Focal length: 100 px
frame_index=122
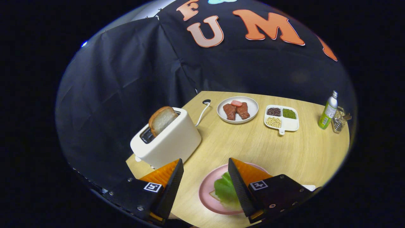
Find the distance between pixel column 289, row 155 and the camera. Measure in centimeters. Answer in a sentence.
The camera is separated from pixel column 289, row 155 by 23.1 cm.
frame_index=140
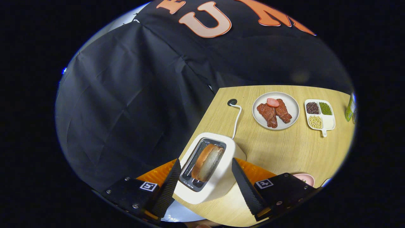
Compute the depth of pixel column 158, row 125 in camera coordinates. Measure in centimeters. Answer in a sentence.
The depth of pixel column 158, row 125 is 75.7 cm.
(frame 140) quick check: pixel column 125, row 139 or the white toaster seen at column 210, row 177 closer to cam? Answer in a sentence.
Out of pixel column 125, row 139 and the white toaster seen at column 210, row 177, closest to the camera is the white toaster seen at column 210, row 177.
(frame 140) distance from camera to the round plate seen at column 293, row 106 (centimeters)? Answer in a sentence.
The round plate seen at column 293, row 106 has a depth from the camera of 31.5 cm.
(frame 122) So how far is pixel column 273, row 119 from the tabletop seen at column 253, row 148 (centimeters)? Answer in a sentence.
A string stretched from pixel column 273, row 119 to the tabletop seen at column 253, row 148 would measure 16.9 cm.
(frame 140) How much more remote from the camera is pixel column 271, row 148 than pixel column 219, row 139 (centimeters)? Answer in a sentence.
Depth-wise, pixel column 271, row 148 exceeds pixel column 219, row 139 by 5.1 cm.
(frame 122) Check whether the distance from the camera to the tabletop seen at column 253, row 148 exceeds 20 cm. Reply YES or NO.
YES.
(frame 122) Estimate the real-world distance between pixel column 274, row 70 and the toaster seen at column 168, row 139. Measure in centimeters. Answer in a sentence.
Taking depth into account, pixel column 274, row 70 and the toaster seen at column 168, row 139 are 67.9 cm apart.
